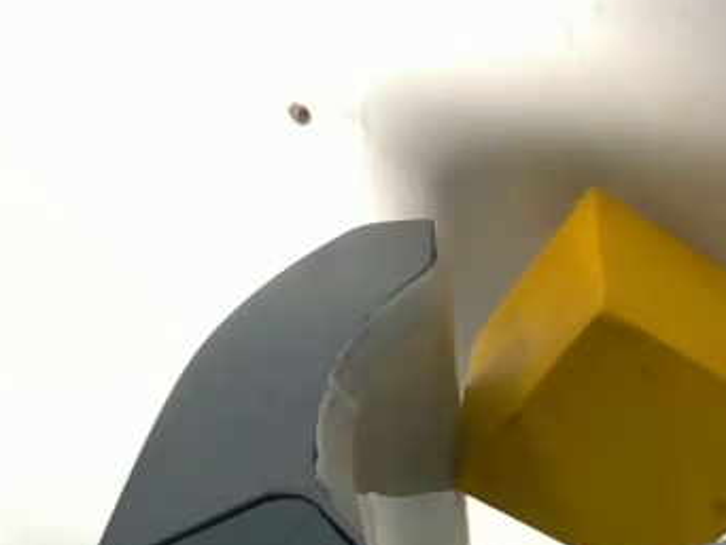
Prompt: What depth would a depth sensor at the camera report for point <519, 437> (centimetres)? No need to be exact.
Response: ~12 centimeters

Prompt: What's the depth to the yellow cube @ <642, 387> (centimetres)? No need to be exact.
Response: ~11 centimeters

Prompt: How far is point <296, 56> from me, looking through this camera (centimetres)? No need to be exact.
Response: ~15 centimeters

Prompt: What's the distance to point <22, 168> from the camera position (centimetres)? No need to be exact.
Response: ~20 centimeters

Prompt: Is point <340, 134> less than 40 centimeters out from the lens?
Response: yep

